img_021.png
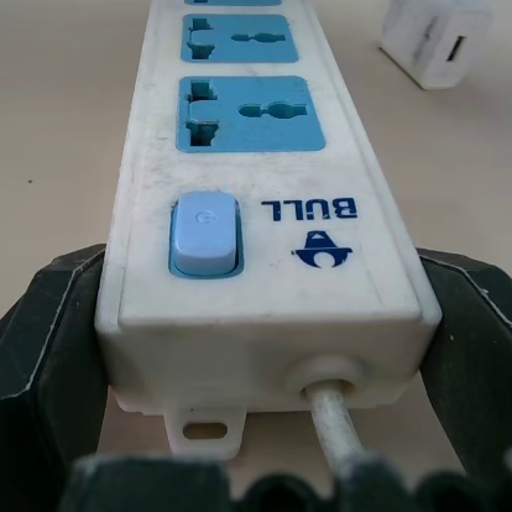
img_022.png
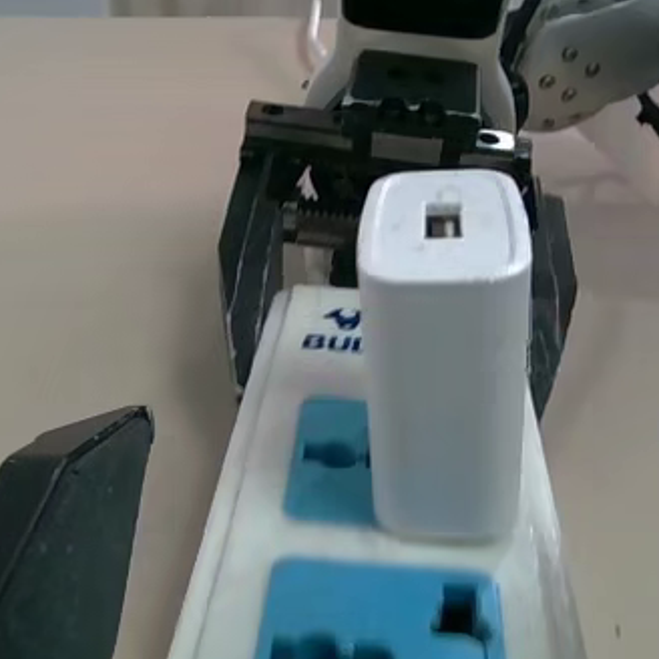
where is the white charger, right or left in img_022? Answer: right
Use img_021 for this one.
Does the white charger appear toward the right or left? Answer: right
